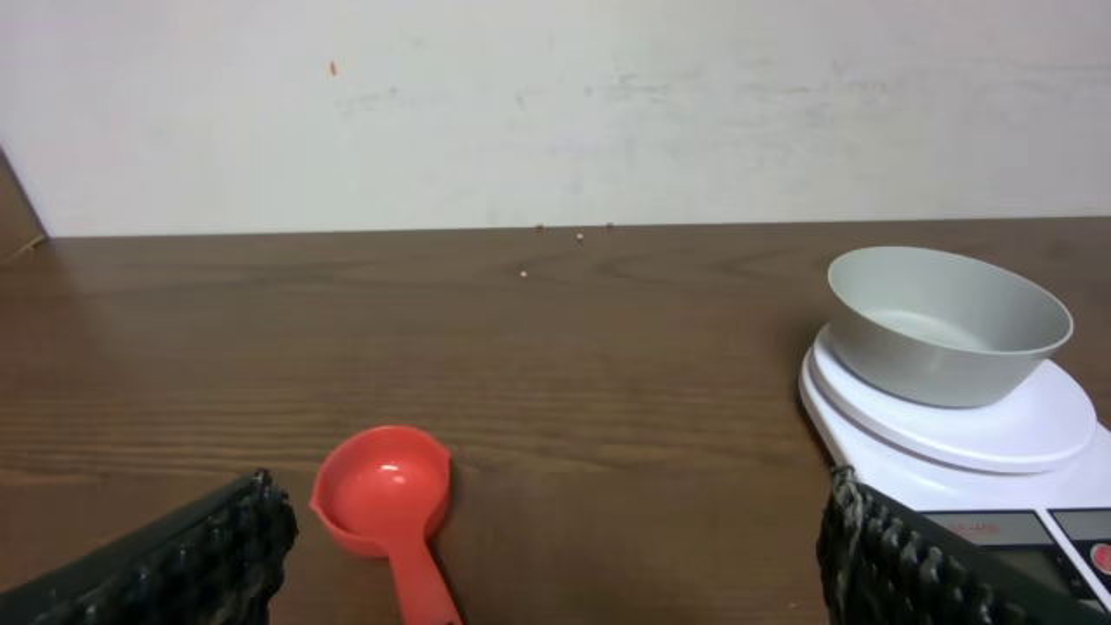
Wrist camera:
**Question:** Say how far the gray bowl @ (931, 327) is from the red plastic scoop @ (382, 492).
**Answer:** 348 millimetres

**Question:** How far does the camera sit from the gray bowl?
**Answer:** 361 millimetres

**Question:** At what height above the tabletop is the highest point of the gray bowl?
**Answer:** 83 millimetres

